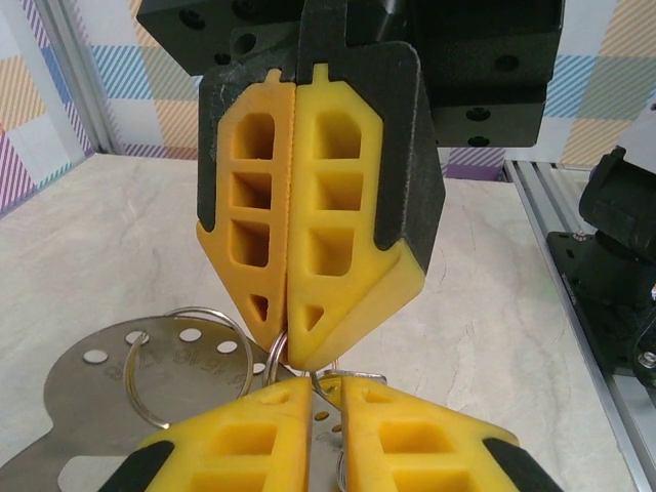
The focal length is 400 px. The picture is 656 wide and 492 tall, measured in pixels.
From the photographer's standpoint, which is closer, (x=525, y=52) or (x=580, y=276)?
(x=525, y=52)

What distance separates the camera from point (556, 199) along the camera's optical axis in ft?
1.863

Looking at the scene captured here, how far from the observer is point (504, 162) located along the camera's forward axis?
0.667 meters

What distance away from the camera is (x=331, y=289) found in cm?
8.4

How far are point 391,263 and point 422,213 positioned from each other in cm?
1.8

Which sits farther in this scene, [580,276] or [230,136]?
[580,276]

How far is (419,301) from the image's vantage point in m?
0.412

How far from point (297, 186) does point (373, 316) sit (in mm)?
35

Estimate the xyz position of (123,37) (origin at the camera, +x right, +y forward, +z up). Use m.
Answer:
(-0.331, 0.663, 0.350)

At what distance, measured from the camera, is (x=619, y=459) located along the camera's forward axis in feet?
0.935

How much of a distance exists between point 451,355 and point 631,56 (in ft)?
1.691

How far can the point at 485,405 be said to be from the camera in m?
0.319

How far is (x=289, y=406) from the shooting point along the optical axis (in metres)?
0.076

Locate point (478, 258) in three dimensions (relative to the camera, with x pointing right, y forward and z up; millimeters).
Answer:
(181, 467, -13)

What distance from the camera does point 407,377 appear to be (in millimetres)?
341

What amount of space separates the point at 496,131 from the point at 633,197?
286 mm

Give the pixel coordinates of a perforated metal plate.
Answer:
[103, 384]

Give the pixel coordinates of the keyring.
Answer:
[204, 310]

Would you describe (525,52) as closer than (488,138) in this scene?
Yes
